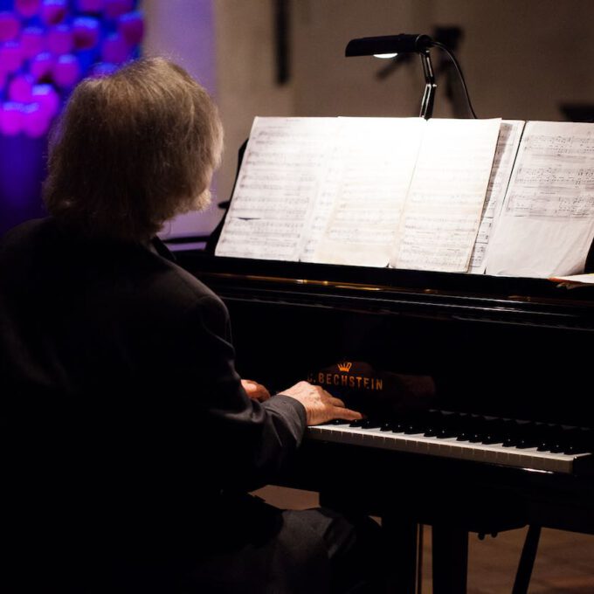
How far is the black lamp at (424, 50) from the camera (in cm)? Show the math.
Opposite edges: (372, 36), (475, 118)
Physical size ≈ 35.2 cm
Size in the image = √((475 - 372)² + (118 - 36)²) = 132 px
Focal length ≈ 1850 px
Depth = focal length · physical size / size in the image = 1850 · 35.2 / 132 = 493.3 cm
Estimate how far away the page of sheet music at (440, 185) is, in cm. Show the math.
Opposite edges: (462, 119), (430, 271)
Physical size ≈ 36.6 cm
Size in the image = √((462 - 430)² + (271 - 119)²) = 155 px
Depth = focal length · physical size / size in the image = 1850 · 36.6 / 155 = 436.8 cm
